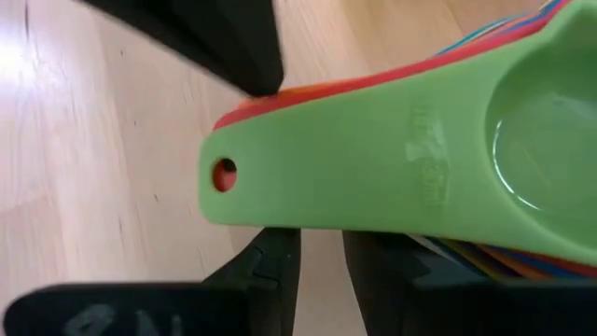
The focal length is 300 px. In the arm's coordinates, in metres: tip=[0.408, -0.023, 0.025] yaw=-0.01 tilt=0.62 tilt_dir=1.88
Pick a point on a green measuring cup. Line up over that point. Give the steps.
Green measuring cup: pixel (446, 153)
Going straight down, the gripper lands at: (327, 220)
Offset right in the picture ~ 0.031 m
Offset up in the picture ~ 0.011 m
Picture right, in the arm's axes = (cos(yaw), sin(yaw)) = (cos(-0.01), sin(-0.01)) = (1.000, -0.010)
Picture up, in the arm's axes = (-sin(yaw), cos(yaw)) = (0.010, 1.000)
Move = offset right * picture right + offset up * picture up = 0.031 * (1.000, -0.010) + 0.011 * (0.010, 1.000) = (0.031, 0.011) m
New position = tip + move = (0.408, -0.023) + (0.031, 0.011) = (0.439, -0.012) m
Length of the move = sqrt(0.031**2 + 0.011**2) = 0.033 m
Already lined up (within 0.02 m)? 0.033 >= 0.02, so no
